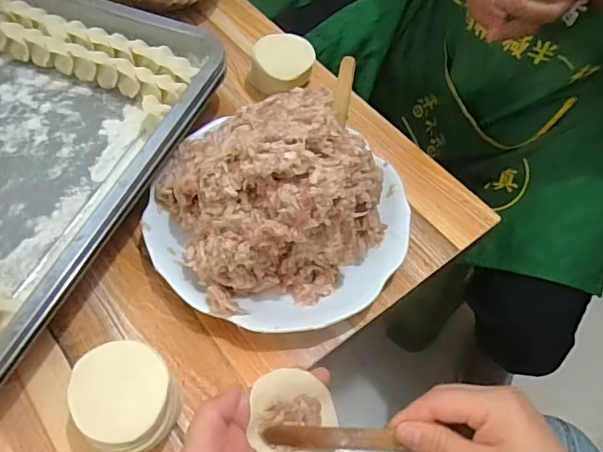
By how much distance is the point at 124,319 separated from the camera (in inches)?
15.02

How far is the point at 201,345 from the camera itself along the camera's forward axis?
0.374 metres

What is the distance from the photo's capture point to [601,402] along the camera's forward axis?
1.027 metres

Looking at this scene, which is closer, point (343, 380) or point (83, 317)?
point (83, 317)

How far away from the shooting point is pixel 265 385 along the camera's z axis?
314mm

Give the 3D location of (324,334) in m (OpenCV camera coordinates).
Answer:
(0.018, 0.085, 0.385)

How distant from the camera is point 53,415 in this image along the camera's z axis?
33.7cm

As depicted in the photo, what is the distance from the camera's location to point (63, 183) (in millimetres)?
421

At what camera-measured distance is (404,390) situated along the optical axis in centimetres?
109.0

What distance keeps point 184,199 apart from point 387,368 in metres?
0.845

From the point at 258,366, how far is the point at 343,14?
57.5 centimetres

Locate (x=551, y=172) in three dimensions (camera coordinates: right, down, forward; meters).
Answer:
(0.329, -0.070, 0.651)

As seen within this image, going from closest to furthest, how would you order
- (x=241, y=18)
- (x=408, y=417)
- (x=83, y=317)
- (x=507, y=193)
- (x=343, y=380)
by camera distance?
1. (x=408, y=417)
2. (x=83, y=317)
3. (x=241, y=18)
4. (x=507, y=193)
5. (x=343, y=380)

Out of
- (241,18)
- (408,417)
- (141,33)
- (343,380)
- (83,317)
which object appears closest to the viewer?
(408,417)

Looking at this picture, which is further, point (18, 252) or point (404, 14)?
point (404, 14)

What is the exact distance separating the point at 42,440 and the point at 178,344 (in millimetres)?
108

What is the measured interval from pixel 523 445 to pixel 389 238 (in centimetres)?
19.2

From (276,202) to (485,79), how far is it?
0.474m

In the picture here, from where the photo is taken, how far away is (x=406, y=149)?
505 mm

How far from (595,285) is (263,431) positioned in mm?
522

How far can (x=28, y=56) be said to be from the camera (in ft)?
1.599

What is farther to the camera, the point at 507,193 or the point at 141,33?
the point at 507,193

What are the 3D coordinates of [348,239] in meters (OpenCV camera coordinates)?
(0.035, 0.010, 0.365)
